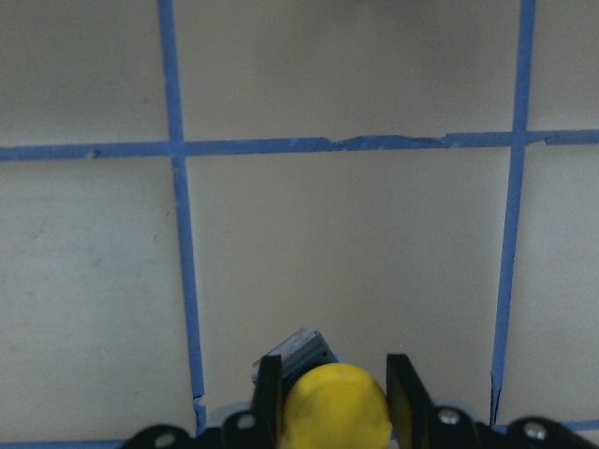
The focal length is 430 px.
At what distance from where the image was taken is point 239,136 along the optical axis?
320mm

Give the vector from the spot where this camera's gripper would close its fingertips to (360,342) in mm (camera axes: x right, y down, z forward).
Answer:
(38, 39, 200)

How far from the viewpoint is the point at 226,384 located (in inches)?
14.44

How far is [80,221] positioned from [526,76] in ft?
1.160

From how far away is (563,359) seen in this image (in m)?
0.377

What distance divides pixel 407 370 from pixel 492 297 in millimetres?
249

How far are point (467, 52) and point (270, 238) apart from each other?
0.200 m

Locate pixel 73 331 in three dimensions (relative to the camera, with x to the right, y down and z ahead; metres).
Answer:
(-0.186, 0.087, 0.355)

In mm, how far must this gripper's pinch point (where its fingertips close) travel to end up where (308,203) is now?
190

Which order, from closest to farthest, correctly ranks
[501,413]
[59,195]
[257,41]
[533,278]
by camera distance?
[257,41], [59,195], [533,278], [501,413]

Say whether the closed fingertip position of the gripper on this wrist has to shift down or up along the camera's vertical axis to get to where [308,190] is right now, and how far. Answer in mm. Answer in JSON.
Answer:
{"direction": "up", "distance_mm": 85}

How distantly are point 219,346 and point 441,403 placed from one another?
0.650ft

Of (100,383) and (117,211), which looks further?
(100,383)

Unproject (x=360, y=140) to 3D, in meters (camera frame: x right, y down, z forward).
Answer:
(0.045, -0.064, 0.325)

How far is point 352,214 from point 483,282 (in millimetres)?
124

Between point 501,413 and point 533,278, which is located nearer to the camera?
point 533,278

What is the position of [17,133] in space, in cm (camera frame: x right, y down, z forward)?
(-20.7, -6.8, 31.7)

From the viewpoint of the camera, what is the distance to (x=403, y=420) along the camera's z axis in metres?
0.132

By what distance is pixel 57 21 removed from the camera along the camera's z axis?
0.987 ft

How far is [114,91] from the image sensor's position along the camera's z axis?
12.33 inches

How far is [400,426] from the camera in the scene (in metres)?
0.137

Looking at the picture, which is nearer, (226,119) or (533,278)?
(226,119)

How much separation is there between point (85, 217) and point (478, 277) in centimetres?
31.5

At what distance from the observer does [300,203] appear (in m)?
0.334

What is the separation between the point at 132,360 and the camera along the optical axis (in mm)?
363

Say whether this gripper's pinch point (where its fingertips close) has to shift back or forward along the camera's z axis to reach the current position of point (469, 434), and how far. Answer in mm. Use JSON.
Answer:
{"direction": "back", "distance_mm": 55}

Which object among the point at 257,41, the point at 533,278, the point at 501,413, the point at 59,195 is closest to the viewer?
the point at 257,41
